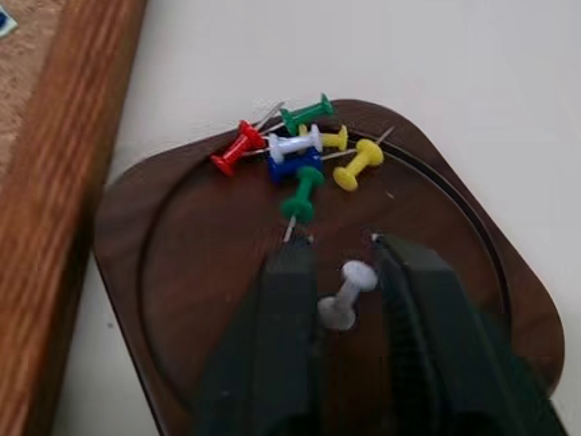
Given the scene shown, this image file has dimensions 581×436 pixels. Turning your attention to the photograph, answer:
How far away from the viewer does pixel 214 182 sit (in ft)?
0.423

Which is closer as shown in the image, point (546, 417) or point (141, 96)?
point (546, 417)

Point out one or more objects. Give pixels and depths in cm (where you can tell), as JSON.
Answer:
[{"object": "white pushpin", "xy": [344, 292], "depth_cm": 11.1}, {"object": "tray", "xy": [330, 327]}]

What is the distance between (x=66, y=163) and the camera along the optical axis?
12.1cm

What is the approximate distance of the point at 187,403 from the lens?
0.100m

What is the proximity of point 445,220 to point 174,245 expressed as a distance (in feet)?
0.218

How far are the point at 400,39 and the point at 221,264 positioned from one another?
107mm

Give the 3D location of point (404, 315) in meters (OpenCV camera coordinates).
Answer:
(0.016, 0.014, 0.074)

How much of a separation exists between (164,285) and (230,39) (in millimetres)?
89

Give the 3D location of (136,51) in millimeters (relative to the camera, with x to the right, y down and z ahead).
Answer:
(-47, -51, 158)

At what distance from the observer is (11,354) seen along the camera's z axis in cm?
9.8

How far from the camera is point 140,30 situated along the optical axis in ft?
0.532

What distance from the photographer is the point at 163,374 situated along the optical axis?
102mm

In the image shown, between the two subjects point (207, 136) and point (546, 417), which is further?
point (207, 136)

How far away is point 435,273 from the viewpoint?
0.079 meters

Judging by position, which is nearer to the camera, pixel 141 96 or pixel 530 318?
pixel 530 318

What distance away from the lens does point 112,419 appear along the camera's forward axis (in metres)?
0.103

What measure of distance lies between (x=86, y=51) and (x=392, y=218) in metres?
0.092
